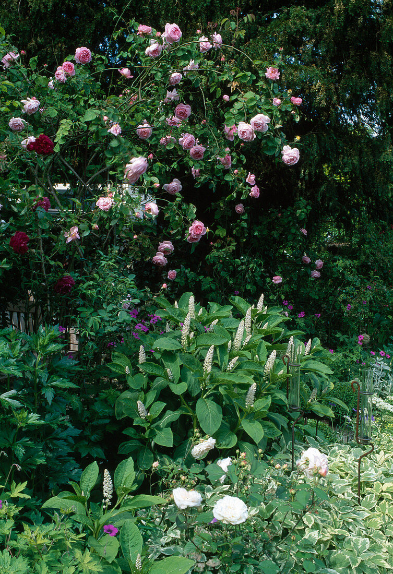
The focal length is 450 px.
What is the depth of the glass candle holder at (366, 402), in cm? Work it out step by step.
Edges: (367, 368), (364, 443)
Real size ≈ 32.7 cm
Size in the image = √((367 − 364)² + (443 − 368)²) = 75 px
Depth = focal length × real size / size in the image = 450 × 32.7 / 75 = 196.2 cm
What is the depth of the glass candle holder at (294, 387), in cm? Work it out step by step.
Edges: (294, 363), (294, 412)
Real size ≈ 21.3 cm
Size in the image = 412 − 363 = 49 px
Depth = focal length × real size / size in the image = 450 × 21.3 / 49 = 195.6 cm
